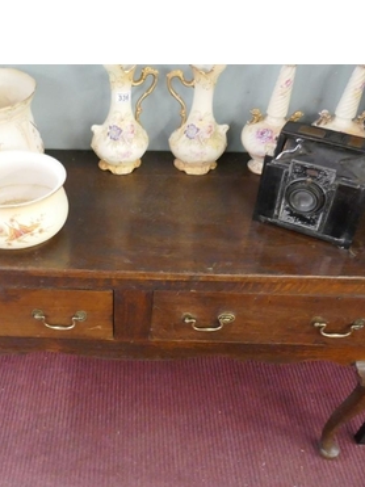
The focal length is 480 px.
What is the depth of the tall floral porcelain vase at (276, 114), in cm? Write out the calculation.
Edge pixels: (295, 64), (249, 170)
True size ≈ 22.5 cm
Size in pixels = √((295 - 249)² + (170 - 64)²) = 116 px
Depth = focal length · true size / size in pixels = 480 · 22.5 / 116 = 93.1 cm
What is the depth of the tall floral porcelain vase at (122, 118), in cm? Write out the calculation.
Edge pixels: (130, 64), (114, 174)
True size ≈ 21.6 cm
Size in pixels = √((130 - 114)² + (174 - 64)²) = 111 px
Depth = focal length · true size / size in pixels = 480 · 21.6 / 111 = 93.4 cm
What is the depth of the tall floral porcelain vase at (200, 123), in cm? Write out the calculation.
Edge pixels: (196, 65), (200, 175)
True size ≈ 21.5 cm
Size in pixels = √((200 - 196)² + (175 - 65)²) = 110 px
Depth = focal length · true size / size in pixels = 480 · 21.5 / 110 = 93.8 cm
